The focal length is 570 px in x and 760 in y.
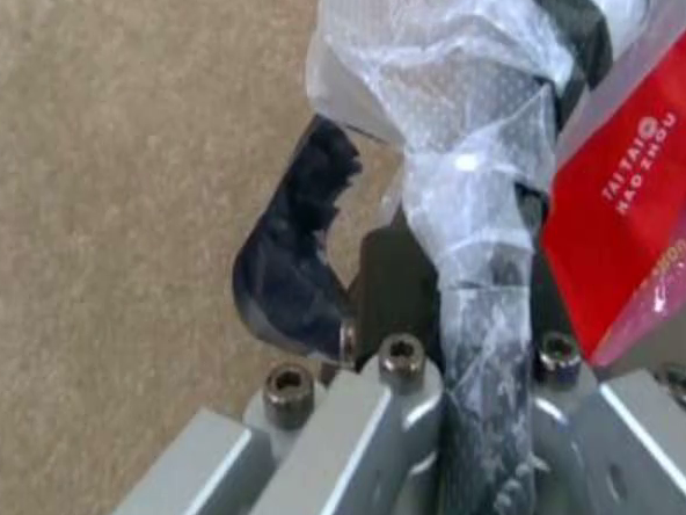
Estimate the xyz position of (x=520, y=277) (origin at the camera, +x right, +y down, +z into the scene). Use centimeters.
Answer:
(3.3, 0.3, 10.4)

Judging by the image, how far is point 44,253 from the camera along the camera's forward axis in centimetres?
39.4

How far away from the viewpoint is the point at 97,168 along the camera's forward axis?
41.5cm

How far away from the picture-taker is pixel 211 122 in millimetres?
437

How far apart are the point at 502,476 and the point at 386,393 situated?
0.026m

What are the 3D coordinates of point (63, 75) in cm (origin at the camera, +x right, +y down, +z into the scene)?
(-20.6, -10.1, 42.8)

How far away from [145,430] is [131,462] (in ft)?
0.052

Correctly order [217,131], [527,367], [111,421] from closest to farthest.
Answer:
[527,367], [111,421], [217,131]

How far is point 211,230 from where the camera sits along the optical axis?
416 mm

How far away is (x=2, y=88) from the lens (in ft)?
1.374

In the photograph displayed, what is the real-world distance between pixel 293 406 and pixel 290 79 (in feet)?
1.269

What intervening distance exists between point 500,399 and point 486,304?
1.3 centimetres

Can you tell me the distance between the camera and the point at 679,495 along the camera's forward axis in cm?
6.9

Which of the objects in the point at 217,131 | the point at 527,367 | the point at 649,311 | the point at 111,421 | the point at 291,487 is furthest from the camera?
the point at 217,131

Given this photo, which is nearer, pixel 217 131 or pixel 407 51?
pixel 407 51

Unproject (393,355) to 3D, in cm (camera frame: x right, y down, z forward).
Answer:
(0.9, 1.3, 10.0)

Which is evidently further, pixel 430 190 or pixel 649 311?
pixel 649 311

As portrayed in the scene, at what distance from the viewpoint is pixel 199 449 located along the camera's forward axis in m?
0.083

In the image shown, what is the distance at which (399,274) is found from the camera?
117 millimetres

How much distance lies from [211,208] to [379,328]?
1.086ft

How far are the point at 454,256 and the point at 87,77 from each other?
0.400 meters

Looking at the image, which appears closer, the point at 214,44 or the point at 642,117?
the point at 642,117

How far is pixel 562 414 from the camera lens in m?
0.094
